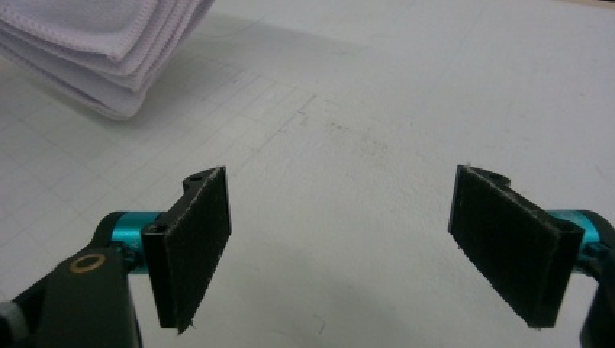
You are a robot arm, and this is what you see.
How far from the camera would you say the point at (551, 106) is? approximately 0.221 m
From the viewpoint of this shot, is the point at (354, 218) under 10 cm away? no
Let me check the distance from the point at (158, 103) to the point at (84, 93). approximately 0.050 m
